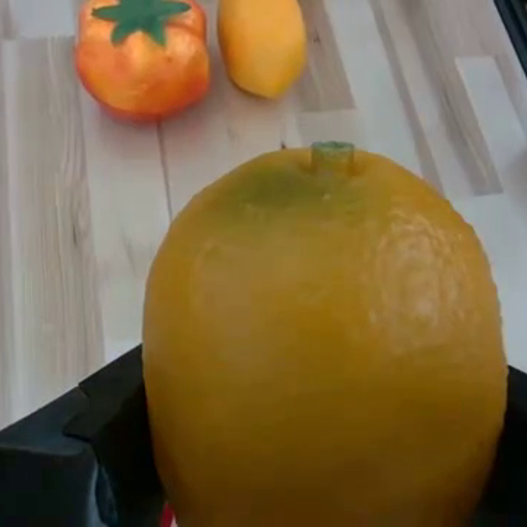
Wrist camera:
If the image were mirrored left-to-right, which side would the yellow mango located at (262, 41) be on relative to the red-orange tomato located at (142, 54), left or right? left
If you removed whichever of the yellow mango located at (262, 41) or the red-orange tomato located at (142, 54) is further left in the image, which would remain? the yellow mango
